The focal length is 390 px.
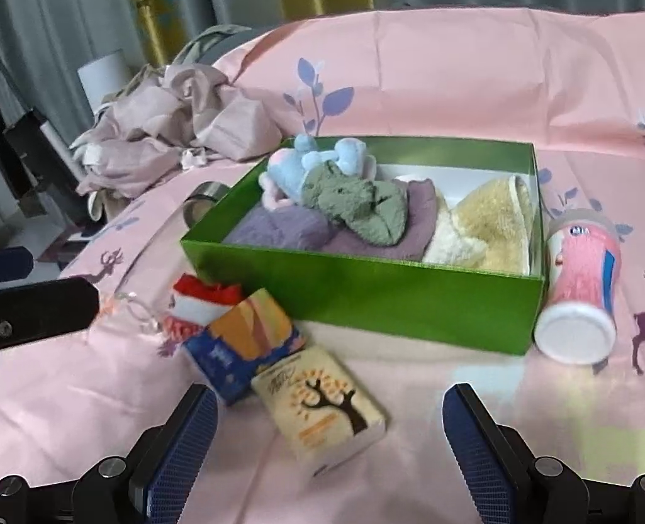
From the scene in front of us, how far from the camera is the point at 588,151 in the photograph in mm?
428

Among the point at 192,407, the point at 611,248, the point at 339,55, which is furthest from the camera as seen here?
the point at 339,55

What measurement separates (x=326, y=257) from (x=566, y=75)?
1.561 feet

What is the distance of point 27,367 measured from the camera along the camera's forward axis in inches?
12.32

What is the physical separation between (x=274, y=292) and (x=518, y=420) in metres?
0.193

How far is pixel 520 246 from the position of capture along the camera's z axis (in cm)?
26.0

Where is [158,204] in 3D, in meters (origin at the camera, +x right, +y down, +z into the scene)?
(-0.236, -0.086, 0.521)

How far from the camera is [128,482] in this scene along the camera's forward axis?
0.066m

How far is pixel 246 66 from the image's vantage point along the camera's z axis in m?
0.595

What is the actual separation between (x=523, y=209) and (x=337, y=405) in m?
0.187

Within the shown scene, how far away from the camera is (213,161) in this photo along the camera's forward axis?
1.963 feet

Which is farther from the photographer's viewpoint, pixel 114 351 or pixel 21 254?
pixel 114 351

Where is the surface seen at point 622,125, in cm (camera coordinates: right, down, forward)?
(42.5, -20.5, 40.9)

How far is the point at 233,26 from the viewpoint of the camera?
0.719 m

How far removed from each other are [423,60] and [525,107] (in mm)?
162

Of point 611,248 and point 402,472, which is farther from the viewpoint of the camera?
point 611,248

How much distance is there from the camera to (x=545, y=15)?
1.436 feet

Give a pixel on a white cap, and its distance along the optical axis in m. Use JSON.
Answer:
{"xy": [574, 334], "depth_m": 0.201}
